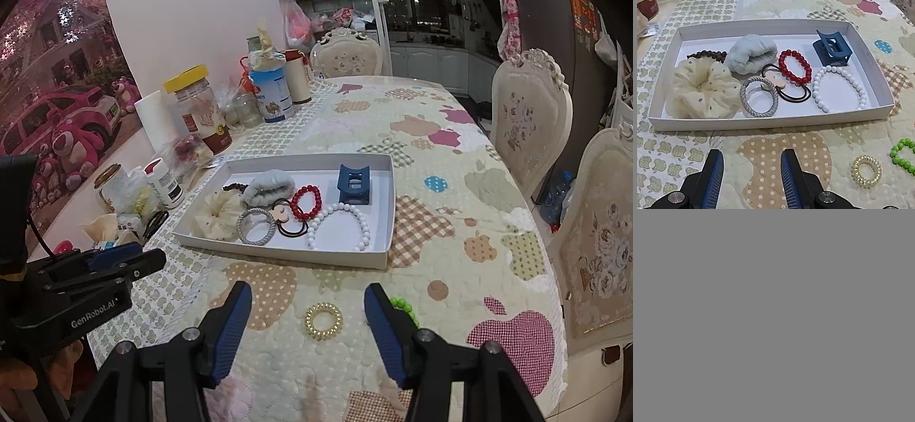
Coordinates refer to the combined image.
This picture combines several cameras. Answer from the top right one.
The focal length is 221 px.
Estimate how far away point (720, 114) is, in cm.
27.3
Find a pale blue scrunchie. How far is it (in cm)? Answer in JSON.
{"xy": [751, 54], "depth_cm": 31.2}
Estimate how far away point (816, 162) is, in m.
0.251
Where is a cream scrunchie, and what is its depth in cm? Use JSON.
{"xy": [703, 88], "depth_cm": 30.2}
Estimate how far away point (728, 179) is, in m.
0.243
